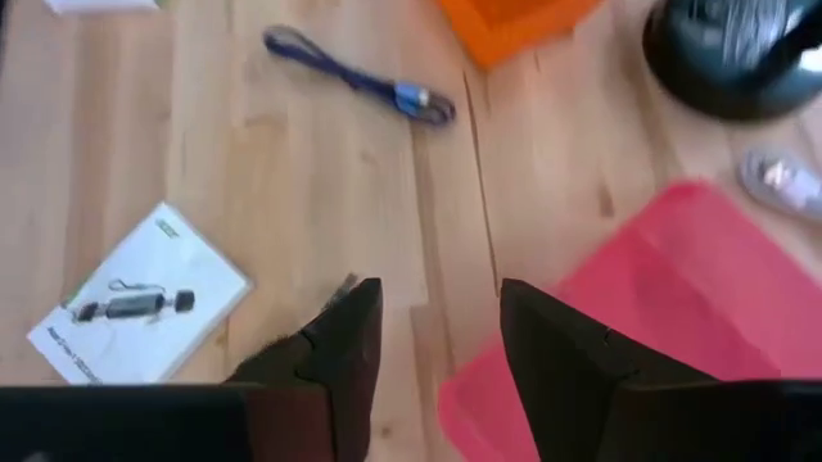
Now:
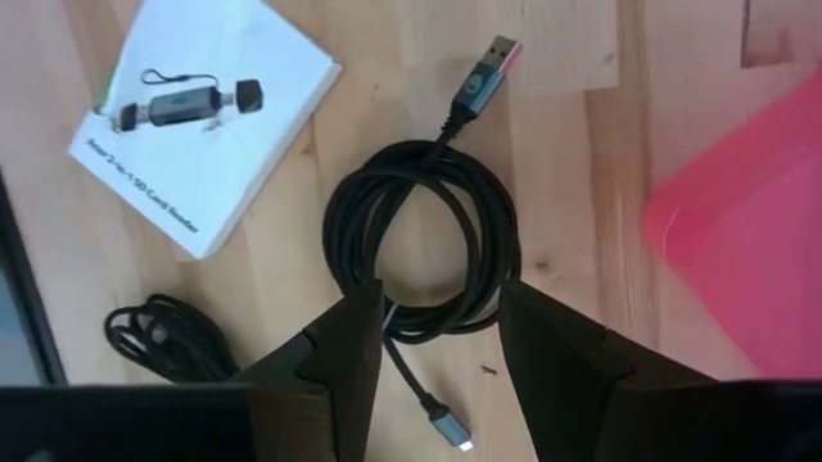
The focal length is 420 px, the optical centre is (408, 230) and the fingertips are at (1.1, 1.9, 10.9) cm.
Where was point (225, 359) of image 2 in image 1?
out of view
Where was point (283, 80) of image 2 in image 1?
[211, 291]
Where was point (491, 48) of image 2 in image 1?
[347, 278]
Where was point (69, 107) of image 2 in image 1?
[37, 306]
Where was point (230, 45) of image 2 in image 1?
[179, 268]
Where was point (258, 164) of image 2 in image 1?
[180, 352]
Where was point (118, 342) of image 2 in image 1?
out of view
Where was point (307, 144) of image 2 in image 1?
[221, 337]
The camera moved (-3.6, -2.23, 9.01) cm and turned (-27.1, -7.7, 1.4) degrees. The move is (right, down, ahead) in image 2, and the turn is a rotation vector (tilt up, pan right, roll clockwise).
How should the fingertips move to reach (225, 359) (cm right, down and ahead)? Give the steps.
Same point in image 1: out of view, so can't triangulate
Estimated depth ≈ 22.2 cm
Right of the camera ≈ -9.8 cm
Down from the camera ≈ 6.9 cm
From the fingertips = (right, down, depth) − fingertips = (-9.8, 6.9, 22.2) − (1.1, 1.9, 10.9) = (-10.9, 5.0, 11.3) cm
Between the fingers? no
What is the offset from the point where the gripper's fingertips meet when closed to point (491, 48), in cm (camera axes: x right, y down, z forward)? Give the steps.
Same point in image 1: (347, 278)
Lens distortion: small
Corrected for the turn = (347, 278) rotated by (27.1, 7.7, -1.4) degrees = (402, 73)
Disparity in x = 402 − 491 = -89 px
Pixels from centre = 402 − 408 = -6 px
Depth = (focal length × move right − pixels from centre × move ahead) ÷ disparity = (420 × (-3.6) − (-6) × 9.01) ÷ (-89) = (-1512 − (-54.06)) ÷ (-89) = -1457.94 ÷ (-89) = 16.4 cm
Right of the camera = (x − centre x) × depth ÷ focal length = (491 − 408) × 16.4 ÷ 420 = 3.2 cm
Down from the camera = (y − centre y) × depth ÷ focal length = (48 − 230) × 16.4 ÷ 420 = -7.1 cm
From the fingertips = (right, down, depth) − fingertips = (3.2, -7.1, 16.4) − (1.1, 1.9, 10.9) = (2.1, -9.0, 5.5) cm
Between the fingers? no
